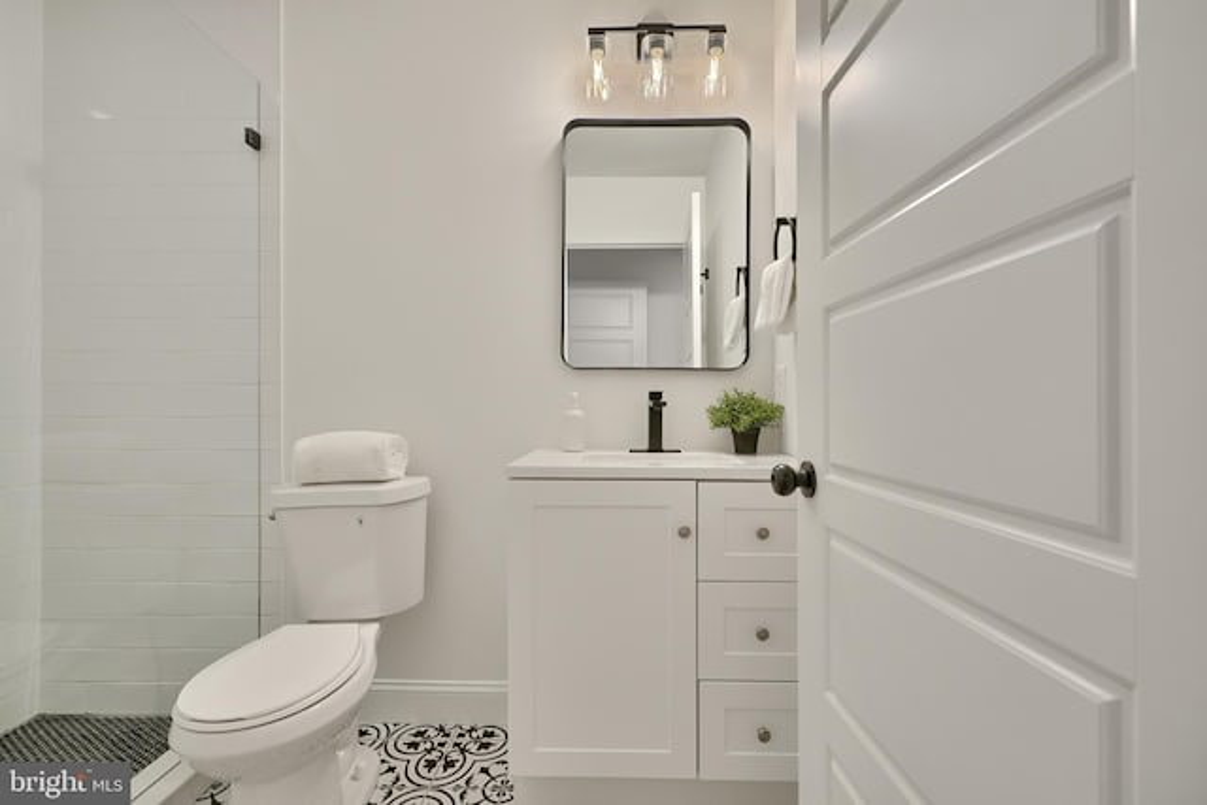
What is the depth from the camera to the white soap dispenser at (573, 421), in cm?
185.7
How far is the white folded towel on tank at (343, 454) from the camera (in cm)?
172.2
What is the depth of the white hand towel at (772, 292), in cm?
154.4
